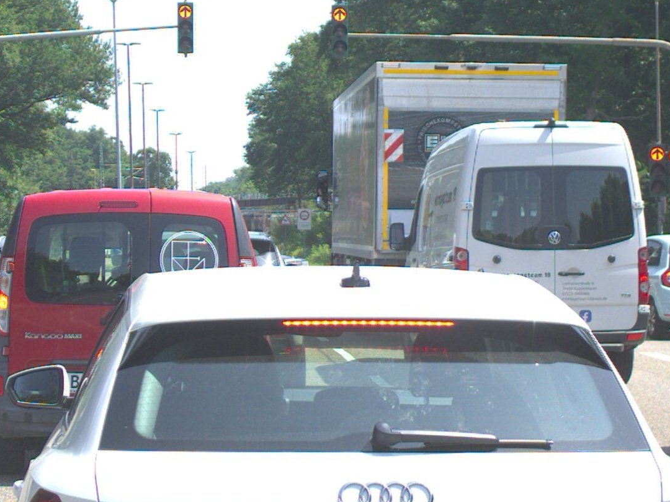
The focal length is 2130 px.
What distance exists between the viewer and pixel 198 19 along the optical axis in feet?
155

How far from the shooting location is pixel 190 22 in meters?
47.4

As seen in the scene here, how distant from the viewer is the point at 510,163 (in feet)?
68.7

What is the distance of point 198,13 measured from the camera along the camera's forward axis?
4717 centimetres

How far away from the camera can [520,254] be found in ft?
68.4

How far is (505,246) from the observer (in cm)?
2087

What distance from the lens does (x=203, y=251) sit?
12643 mm

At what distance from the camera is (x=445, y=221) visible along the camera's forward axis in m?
24.0
